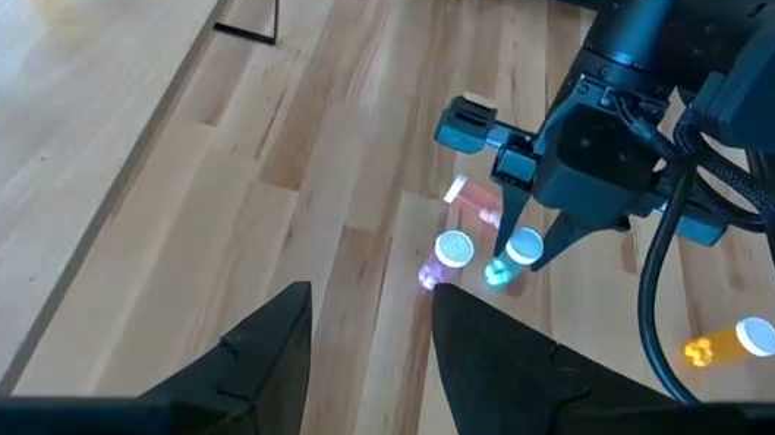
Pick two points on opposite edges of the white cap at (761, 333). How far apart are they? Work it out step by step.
True size ≈ 2.5 cm
Opposite edges: (746, 349), (771, 324)
Size in the image = √((771 − 746)² + (349 − 324)²) = 35 px
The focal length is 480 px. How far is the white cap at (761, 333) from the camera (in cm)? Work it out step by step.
Depth = focal length × true size ÷ size in the image = 480 × 2.5 ÷ 35 = 34.3 cm
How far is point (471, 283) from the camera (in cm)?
39.5
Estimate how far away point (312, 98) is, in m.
0.465
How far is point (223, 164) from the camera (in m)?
0.416
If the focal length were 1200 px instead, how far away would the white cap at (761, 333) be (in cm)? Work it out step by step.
Depth = focal length × true size ÷ size in the image = 1200 × 2.5 ÷ 35 = 85.7 cm
